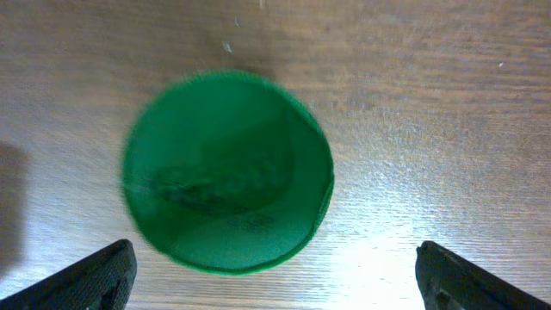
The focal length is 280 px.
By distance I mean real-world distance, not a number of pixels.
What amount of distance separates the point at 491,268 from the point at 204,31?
0.244 m

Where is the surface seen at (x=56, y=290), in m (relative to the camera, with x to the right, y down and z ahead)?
(-0.049, 0.031, 0.063)

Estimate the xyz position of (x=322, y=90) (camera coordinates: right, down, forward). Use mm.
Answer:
(29, -37, 162)

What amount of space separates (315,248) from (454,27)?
0.156 m

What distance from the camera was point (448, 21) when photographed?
0.157 m

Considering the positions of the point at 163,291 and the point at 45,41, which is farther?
the point at 163,291

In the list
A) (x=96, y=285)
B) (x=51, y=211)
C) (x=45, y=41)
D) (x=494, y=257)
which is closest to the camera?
(x=96, y=285)

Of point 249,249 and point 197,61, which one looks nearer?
point 249,249

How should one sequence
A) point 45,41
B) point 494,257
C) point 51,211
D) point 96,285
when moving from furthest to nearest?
point 494,257 → point 51,211 → point 45,41 → point 96,285

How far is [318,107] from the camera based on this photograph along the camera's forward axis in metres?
0.164

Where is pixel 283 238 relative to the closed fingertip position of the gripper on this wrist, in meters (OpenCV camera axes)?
(0.004, -0.006, 0.001)

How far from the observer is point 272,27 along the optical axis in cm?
15.3

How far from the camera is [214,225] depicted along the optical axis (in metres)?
0.093

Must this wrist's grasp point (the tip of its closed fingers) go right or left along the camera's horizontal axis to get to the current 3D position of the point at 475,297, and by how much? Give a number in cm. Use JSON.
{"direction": "right", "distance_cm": 4.8}

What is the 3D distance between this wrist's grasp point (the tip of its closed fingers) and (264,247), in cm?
0.4

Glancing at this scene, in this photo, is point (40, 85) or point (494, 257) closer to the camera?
point (40, 85)

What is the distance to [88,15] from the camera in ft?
0.483

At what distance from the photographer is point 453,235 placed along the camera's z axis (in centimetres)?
18.7

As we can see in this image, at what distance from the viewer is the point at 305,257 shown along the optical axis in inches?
7.28

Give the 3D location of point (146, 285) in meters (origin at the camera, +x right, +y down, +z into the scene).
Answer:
(-0.084, 0.087, 0.184)

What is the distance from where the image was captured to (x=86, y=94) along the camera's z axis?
0.156 meters

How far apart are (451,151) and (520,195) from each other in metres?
0.060

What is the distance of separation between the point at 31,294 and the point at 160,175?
0.041 m

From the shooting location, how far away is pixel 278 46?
0.509 feet

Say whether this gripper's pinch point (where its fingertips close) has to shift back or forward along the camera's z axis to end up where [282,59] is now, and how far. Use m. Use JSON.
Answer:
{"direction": "forward", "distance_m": 0.062}

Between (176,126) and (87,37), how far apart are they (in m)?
0.108

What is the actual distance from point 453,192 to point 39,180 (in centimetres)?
25.7
